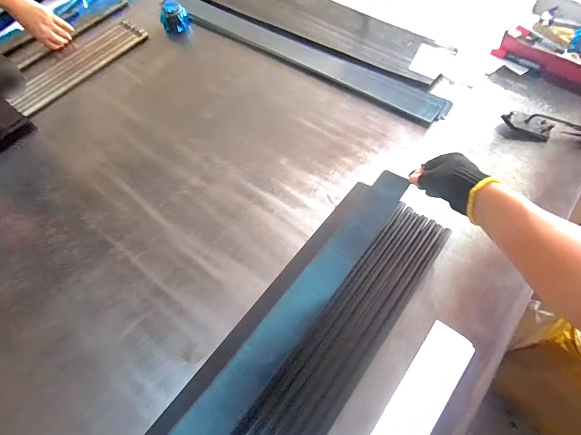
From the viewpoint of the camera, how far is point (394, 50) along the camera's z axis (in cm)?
82.4

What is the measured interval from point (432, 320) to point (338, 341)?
169 millimetres

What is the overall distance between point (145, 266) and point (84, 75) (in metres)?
0.591

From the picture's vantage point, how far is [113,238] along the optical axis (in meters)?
0.641

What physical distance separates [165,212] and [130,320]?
0.218m

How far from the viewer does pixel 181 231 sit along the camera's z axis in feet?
2.087

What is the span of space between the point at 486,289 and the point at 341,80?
0.596m

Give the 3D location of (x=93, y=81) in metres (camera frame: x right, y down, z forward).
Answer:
(-0.508, -0.348, 0.866)

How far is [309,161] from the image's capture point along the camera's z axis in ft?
2.302

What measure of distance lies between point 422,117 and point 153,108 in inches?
25.81

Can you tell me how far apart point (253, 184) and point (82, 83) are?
1.846ft

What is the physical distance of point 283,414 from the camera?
18.01 inches

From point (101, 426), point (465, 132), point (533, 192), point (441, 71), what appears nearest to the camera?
point (101, 426)

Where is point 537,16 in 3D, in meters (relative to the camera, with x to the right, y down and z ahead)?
(0.679, -0.549, 0.857)

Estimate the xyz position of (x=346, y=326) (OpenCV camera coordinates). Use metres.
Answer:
(0.094, 0.185, 0.509)

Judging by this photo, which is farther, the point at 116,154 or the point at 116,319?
the point at 116,154

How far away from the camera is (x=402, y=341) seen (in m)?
0.511

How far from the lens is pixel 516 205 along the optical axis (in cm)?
37.1

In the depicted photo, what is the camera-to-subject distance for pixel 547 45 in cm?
79.9

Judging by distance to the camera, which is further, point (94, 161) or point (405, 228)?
point (94, 161)

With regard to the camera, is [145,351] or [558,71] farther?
[558,71]

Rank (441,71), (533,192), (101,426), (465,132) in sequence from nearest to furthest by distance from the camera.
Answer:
1. (101,426)
2. (533,192)
3. (465,132)
4. (441,71)

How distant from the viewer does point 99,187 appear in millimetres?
708
